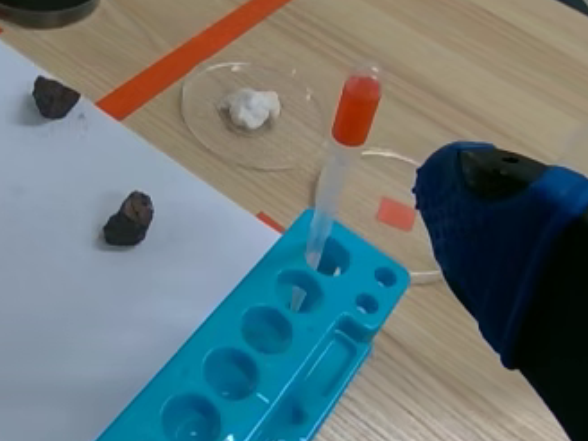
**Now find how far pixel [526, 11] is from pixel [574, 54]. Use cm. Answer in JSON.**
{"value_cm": 5.7}

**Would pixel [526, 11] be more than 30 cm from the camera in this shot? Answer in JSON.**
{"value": true}

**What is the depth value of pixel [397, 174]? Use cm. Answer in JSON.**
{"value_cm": 43.1}

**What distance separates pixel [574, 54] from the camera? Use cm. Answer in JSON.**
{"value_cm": 57.1}

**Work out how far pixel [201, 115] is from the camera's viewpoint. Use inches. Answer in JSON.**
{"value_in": 16.4}

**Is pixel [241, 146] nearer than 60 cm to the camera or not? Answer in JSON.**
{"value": true}

